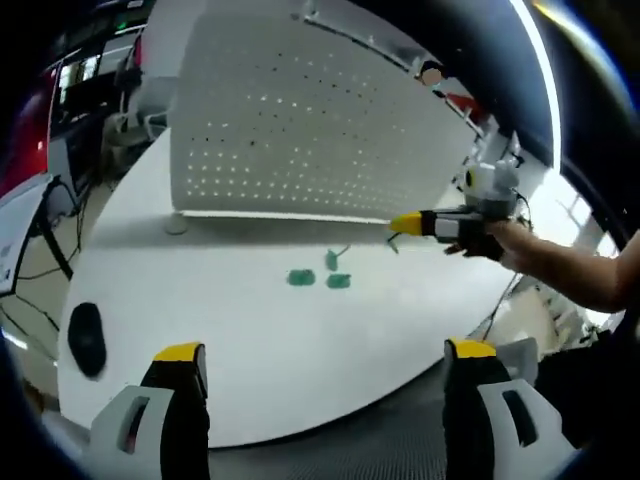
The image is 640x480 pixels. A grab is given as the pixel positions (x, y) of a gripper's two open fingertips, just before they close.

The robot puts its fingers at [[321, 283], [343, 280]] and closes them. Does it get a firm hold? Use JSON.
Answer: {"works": false, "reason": "finger_hits_object"}

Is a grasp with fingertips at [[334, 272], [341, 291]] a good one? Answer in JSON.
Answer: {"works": true}

